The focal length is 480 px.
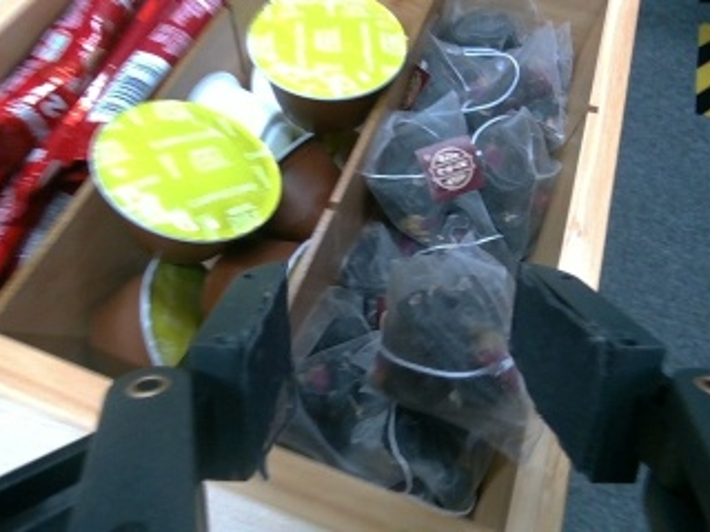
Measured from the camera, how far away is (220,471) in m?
0.072

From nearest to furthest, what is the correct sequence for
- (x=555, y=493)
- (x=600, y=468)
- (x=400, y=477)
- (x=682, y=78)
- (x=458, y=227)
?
(x=600, y=468), (x=555, y=493), (x=400, y=477), (x=458, y=227), (x=682, y=78)

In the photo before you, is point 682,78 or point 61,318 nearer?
point 61,318

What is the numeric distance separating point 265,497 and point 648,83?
54.46 inches

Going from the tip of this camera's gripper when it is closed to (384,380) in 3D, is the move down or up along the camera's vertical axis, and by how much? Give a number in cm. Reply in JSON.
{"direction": "down", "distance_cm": 2.3}

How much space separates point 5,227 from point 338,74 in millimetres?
125

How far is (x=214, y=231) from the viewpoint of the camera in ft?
0.440

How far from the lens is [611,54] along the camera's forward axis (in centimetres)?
18.0

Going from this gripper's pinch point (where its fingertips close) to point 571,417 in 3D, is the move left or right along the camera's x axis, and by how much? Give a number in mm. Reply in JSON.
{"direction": "right", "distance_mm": 24}

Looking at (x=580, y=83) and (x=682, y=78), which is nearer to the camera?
(x=580, y=83)

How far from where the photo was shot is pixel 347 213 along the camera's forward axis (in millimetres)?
161

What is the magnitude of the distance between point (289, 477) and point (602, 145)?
140 mm

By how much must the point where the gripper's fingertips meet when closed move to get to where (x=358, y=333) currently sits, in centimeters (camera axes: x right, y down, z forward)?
(-0.8, 1.4, 5.0)

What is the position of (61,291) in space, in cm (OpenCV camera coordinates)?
(-8.8, 0.8, 14.4)

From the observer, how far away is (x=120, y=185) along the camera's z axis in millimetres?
128

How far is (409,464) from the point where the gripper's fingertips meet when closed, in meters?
0.052

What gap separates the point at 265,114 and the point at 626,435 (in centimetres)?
16.2

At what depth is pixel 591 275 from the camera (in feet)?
0.444

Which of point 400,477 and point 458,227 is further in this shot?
point 458,227

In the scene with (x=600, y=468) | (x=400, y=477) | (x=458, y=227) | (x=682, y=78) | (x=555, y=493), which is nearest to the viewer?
(x=600, y=468)

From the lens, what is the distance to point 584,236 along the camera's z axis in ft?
0.464

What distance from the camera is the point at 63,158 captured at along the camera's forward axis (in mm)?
151

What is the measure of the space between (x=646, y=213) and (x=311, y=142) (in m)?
1.029

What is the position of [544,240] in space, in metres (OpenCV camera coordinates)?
(0.064, -0.009, 0.162)

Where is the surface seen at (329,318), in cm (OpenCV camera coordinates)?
(-0.9, 1.8, 16.7)

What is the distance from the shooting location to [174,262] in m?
0.155

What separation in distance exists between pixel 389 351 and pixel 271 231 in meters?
0.069
